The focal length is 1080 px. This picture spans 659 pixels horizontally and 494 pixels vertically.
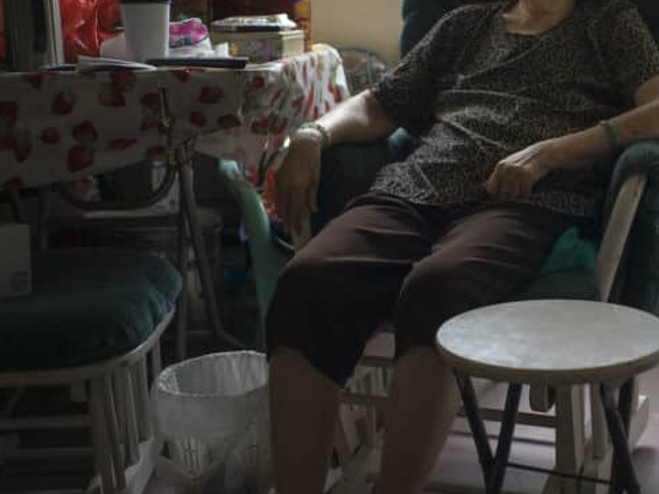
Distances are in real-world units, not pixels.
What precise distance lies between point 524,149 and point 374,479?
2.29ft

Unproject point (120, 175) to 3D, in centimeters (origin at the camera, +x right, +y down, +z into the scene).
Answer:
(-54, -19, 290)

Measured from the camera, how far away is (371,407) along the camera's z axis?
1997mm

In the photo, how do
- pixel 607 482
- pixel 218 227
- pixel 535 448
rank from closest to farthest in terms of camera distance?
pixel 607 482 < pixel 535 448 < pixel 218 227

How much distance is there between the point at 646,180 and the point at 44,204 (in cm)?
140

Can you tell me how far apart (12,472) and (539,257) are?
120cm

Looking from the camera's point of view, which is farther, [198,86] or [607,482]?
[198,86]

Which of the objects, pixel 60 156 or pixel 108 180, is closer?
pixel 60 156

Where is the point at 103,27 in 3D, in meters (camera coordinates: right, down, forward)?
(-0.47, -0.46, 2.30)

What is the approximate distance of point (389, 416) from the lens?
166 centimetres

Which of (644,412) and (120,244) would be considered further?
(120,244)

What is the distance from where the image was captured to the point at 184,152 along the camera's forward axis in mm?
2189

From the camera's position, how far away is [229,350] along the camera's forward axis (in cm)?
269

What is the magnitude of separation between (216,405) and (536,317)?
736mm

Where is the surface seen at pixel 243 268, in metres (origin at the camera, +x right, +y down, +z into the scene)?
(-0.23, 0.06, 3.04)

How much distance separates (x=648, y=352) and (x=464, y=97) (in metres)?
0.90

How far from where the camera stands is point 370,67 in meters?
3.07

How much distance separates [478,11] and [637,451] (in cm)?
96

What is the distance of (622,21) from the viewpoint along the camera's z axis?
2.02 meters

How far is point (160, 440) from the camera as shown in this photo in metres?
2.17

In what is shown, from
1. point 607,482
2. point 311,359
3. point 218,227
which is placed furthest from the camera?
point 218,227

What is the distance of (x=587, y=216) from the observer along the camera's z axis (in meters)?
1.88

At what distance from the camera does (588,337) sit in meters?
1.38
